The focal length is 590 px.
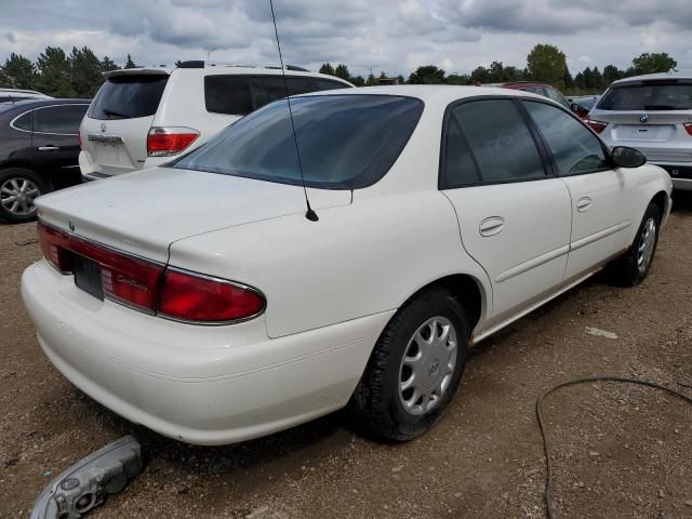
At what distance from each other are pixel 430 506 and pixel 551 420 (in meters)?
0.88

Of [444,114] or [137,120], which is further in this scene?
[137,120]

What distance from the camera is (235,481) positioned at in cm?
237

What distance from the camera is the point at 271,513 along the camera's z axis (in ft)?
7.22

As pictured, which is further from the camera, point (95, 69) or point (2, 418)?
point (95, 69)

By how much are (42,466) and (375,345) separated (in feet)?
4.90

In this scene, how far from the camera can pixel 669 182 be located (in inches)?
189

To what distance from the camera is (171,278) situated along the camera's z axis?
76.3 inches

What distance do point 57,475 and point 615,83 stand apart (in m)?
7.47

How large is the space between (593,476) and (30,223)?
7137 mm

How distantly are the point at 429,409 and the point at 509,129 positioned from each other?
155cm

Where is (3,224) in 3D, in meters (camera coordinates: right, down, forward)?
(-4.26, -0.44, 7.39)

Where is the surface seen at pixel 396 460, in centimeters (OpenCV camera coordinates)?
(21, 85, 250)

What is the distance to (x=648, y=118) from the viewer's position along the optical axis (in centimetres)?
687

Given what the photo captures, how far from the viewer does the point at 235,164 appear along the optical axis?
9.23 feet

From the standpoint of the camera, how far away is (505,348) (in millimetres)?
3586

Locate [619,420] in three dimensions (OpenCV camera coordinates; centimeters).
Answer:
(129, 76, 280)

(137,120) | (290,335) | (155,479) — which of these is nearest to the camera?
(290,335)

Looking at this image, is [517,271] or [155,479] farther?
[517,271]

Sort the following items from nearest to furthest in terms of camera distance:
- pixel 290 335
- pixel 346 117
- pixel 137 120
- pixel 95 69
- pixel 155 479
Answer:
pixel 290 335, pixel 155 479, pixel 346 117, pixel 137 120, pixel 95 69

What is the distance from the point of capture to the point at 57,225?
8.01 ft

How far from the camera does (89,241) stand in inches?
88.2

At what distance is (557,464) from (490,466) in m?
0.28
